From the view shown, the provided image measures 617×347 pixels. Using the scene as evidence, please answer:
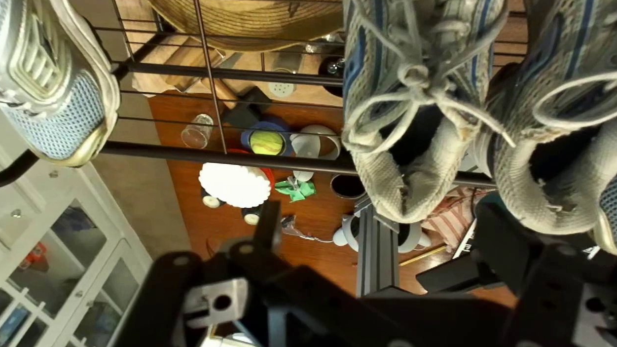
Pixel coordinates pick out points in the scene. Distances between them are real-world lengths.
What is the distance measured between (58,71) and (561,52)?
316 mm

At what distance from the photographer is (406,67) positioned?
0.173 metres

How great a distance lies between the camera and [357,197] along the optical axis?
727 millimetres

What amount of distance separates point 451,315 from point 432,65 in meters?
0.137

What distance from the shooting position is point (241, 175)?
729mm

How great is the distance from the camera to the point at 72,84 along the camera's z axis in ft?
0.895

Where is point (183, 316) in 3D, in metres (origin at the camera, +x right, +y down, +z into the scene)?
(-0.031, 0.035, 0.089)

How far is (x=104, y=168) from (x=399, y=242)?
180.5 centimetres

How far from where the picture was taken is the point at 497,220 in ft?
0.461

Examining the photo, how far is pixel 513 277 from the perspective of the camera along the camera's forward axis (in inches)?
5.13

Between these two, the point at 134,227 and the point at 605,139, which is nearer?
the point at 605,139

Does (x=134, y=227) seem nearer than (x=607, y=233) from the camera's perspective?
No

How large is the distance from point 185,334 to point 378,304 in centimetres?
4.8

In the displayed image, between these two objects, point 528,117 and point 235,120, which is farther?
point 235,120

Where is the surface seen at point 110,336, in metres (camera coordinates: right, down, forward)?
(-1.269, 1.049, 2.319)

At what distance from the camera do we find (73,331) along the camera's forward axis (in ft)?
6.503

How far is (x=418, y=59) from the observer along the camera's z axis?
6.91 inches

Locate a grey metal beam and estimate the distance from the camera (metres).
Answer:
[377, 253], 0.708 metres
